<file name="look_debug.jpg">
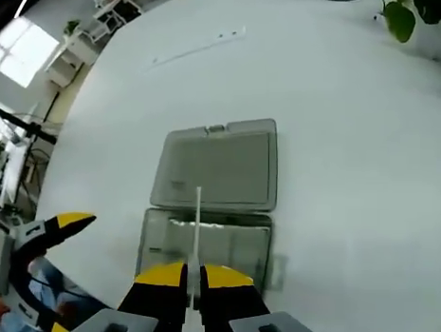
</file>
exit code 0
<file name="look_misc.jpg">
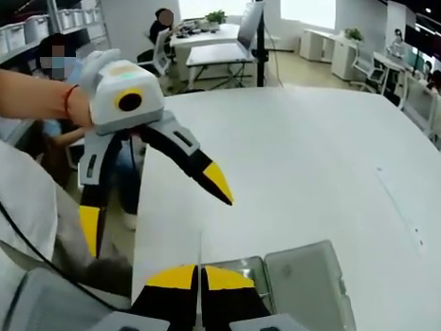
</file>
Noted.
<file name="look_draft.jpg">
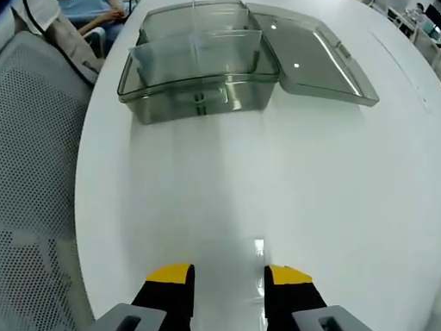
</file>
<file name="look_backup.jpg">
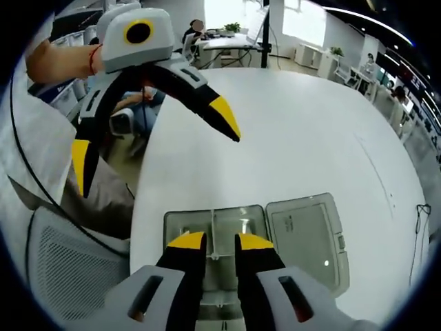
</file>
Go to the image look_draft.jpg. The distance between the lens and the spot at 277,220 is 124 millimetres.
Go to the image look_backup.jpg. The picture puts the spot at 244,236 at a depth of 100 millimetres.
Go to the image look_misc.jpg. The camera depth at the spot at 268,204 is 357 millimetres.
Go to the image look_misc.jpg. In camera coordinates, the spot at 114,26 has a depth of 2837 millimetres.
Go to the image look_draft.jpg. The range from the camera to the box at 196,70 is 163 millimetres.
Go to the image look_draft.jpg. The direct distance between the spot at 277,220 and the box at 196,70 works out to 155 millimetres.
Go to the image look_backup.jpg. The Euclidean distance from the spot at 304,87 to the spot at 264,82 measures 175 millimetres.
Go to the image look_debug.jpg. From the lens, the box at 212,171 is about 259 millimetres away.
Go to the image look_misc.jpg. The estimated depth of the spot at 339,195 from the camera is 364 millimetres.
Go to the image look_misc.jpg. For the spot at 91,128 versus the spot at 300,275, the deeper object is the spot at 300,275.
